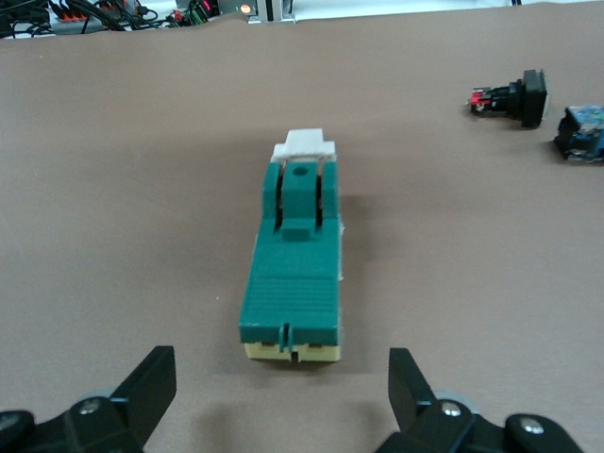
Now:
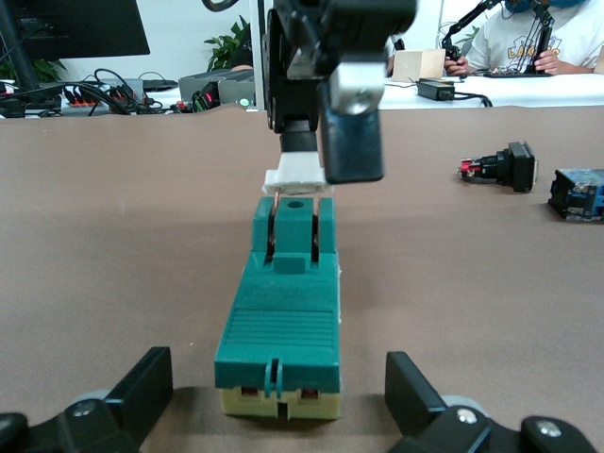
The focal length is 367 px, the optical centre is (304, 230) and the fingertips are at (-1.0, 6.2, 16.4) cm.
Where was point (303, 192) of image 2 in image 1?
[308, 161]
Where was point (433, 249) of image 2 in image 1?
[432, 196]
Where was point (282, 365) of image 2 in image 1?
[293, 328]
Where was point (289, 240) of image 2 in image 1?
[295, 208]
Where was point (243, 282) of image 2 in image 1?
[256, 251]
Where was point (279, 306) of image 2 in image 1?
[289, 274]
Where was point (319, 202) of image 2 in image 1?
[322, 166]
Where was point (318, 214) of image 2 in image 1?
[321, 182]
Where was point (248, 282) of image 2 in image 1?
[261, 251]
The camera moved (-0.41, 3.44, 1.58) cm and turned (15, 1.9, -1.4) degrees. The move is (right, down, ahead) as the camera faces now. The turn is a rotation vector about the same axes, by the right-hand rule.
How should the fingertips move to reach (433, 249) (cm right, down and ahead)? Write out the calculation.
In image 1: (432, 196)
Lens distortion: small
Without the rotation = (432, 196) rotated by (-15, -1.9, 1.4) degrees = (419, 296)
Parallax in y = 296 - 249 = 47 px
Pixels from centre = 296 - 230 = 66 px
Depth = (focal length · move down - pixels from centre · move ahead) / parallax = (367 · 3.44 - 66 · 1.58) / 47 = (1262.48 - 104.28) / 47 = 1158.2 / 47 = 24.6 cm
Right of the camera = (x - centre x) · depth / focal length = (433 - 304) · 24.6 / 367 = 8.6 cm
Down from the camera = (y - centre y) · depth / focal length = (249 - 230) · 24.6 / 367 = 1.3 cm
From the fingertips = (right, down, depth) - fingertips = (8.6, 1.3, 24.6) - (-1.0, 6.2, 16.4) = (9.6, -4.9, 8.2) cm
Is that point where the fingertips would close? no
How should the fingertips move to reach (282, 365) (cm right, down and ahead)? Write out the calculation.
In image 1: (293, 328)
Lens distortion: small
Without the rotation = (293, 328) rotated by (-15, -1.9, 1.4) degrees = (275, 441)
Parallax in y = 441 - 365 = 76 px
Pixels from centre = 441 - 230 = 211 px
Depth = (focal length · move down - pixels from centre · move ahead) / parallax = (367 · 3.44 - 211 · 1.58) / 76 = (1262.48 - 333.38) / 76 = 929.1 / 76 = 12.2 cm
Right of the camera = (x - centre x) · depth / focal length = (282 - 304) · 12.2 / 367 = -0.7 cm
Down from the camera = (y - centre y) · depth / focal length = (365 - 230) · 12.2 / 367 = 4.5 cm
From the fingertips = (right, down, depth) - fingertips = (-0.7, 4.5, 12.2) - (-1.0, 6.2, 16.4) = (0.3, -1.7, -4.2) cm
Is that point where the fingertips would close? no
